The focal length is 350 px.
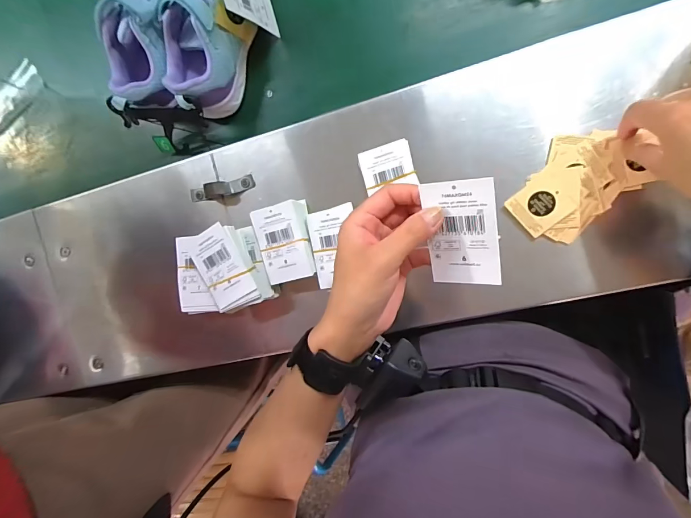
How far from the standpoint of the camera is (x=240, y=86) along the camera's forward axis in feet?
1.293

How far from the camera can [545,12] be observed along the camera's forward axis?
33.5 centimetres

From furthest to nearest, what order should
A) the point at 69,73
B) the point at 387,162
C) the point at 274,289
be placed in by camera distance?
1. the point at 69,73
2. the point at 274,289
3. the point at 387,162

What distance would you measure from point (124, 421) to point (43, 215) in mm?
272

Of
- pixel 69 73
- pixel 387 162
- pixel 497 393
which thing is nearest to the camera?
pixel 497 393

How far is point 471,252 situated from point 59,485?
434 millimetres

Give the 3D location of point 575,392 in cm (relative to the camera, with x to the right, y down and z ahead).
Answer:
(21.8, 12.6, 33.2)

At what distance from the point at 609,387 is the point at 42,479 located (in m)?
0.551

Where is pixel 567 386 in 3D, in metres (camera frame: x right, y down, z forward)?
(0.212, 0.121, 0.335)

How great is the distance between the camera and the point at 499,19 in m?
0.340

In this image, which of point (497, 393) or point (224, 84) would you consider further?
point (224, 84)

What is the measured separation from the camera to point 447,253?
25.8 centimetres

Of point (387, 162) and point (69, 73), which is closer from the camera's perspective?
point (387, 162)

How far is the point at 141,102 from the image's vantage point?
37.9 centimetres

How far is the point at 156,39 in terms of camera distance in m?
0.362

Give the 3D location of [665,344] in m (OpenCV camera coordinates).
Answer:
(0.320, 0.085, 0.350)

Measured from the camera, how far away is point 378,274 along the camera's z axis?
237mm

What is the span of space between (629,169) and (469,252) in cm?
19.3

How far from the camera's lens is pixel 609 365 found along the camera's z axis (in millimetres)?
368

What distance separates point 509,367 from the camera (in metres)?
0.334

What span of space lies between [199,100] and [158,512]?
43.7cm

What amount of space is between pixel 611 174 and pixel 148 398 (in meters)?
0.594
